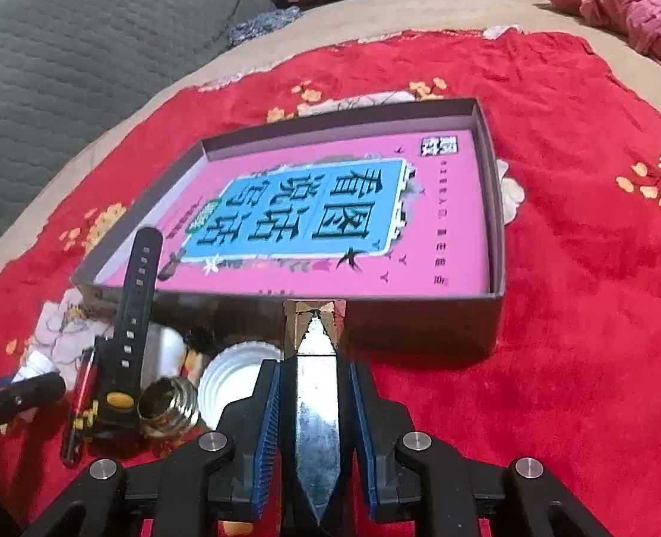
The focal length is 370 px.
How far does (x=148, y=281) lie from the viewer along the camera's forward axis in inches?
7.26

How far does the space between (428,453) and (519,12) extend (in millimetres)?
1037

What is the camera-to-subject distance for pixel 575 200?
0.657ft

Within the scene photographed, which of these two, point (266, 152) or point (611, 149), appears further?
point (266, 152)

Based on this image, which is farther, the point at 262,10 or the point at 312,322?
the point at 262,10

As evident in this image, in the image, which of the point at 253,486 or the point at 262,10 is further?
the point at 262,10

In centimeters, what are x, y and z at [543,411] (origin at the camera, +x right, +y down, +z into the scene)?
(8.9, 5.9, 12.5)

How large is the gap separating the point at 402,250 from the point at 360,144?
6.11 inches

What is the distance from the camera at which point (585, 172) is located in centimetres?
21.9

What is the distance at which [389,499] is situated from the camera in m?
0.062

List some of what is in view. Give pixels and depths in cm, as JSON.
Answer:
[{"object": "red floral blanket", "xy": [621, 344], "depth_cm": 12.9}, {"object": "pink book", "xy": [325, 214], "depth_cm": 25.5}]

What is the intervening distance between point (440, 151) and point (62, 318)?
0.350m

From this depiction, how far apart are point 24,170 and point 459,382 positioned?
2.922 feet

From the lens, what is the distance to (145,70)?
2.912 ft

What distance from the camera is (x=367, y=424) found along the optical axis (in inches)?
3.26

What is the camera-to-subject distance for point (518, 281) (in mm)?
175

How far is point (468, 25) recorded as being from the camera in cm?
62.0

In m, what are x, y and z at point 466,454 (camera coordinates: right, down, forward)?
(0.055, 0.074, 0.127)
